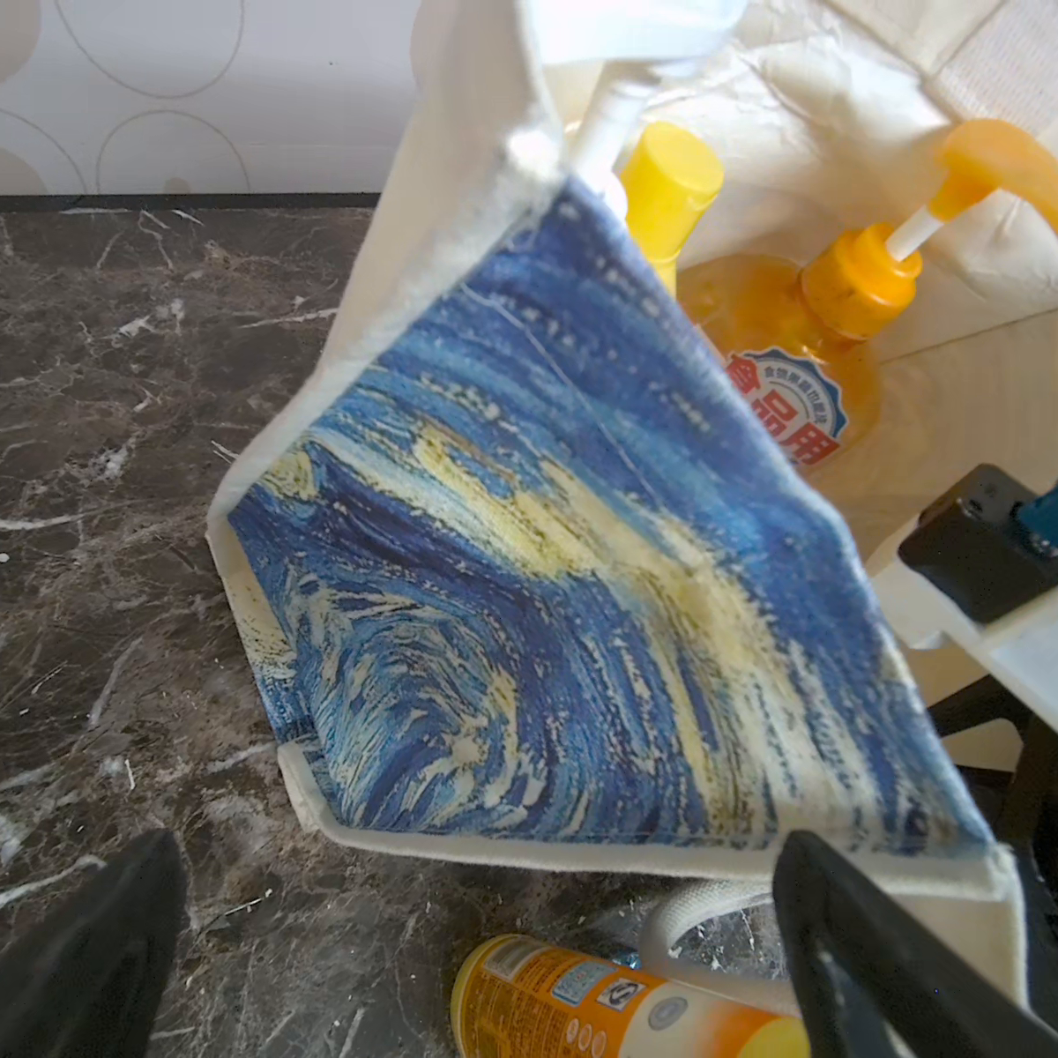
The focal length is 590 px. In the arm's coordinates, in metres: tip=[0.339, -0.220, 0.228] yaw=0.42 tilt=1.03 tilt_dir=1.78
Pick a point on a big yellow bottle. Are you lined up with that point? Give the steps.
Big yellow bottle: at (540, 1001)
Going straight down, the gripper lands at: (329, 883)
Offset right in the picture ≈ 0.063 m
Offset up in the picture ≈ -0.034 m
Picture right, in the arm's axes = (cos(yaw), sin(yaw)) = (cos(0.42), sin(0.42)) = (0.913, 0.408)
Picture up, in the arm's axes = (-sin(yaw), cos(yaw)) = (-0.408, 0.913)
Move = offset right × picture right + offset up × picture up = 0.063 × (0.913, 0.408) + (-0.034) × (-0.408, 0.913) = (0.071, -0.005) m
Target = tip + move = (0.339, -0.220) + (0.071, -0.005) = (0.410, -0.225) m
Distance to move = √(0.071² + (-0.005)²) = 0.071 m
Lined up (within 0.02 m)? 0.071 ≥ 0.02, so no
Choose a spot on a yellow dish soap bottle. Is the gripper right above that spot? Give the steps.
Yellow dish soap bottle: at (787, 321)
Going straight down, the gripper lands at: (329, 883)
Offset right in the picture ≈ 0.143 m
Offset up in the picture ≈ 0.188 m
Picture right, in the arm's axes = (cos(yaw), sin(yaw)) = (cos(0.42), sin(0.42)) = (0.913, 0.408)
Picture up, in the arm's axes = (-sin(yaw), cos(yaw)) = (-0.408, 0.913)
Move = offset right × picture right + offset up × picture up = 0.143 × (0.913, 0.408) + 0.188 × (-0.408, 0.913) = (0.054, 0.230) m
Target = tip + move = (0.339, -0.220) + (0.054, 0.230) = (0.393, 0.010) m
Distance to move = √(0.054² + 0.230²) = 0.236 m
Lined up (within 0.02 m)? 0.236 ≥ 0.02, so no
